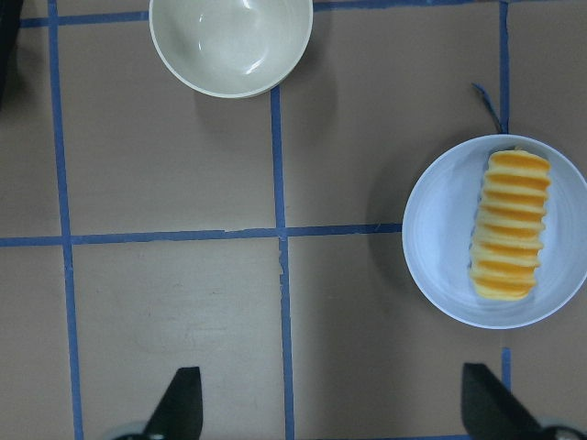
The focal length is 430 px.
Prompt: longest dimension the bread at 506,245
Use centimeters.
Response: 14.9

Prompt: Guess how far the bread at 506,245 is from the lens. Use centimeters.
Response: 41.3

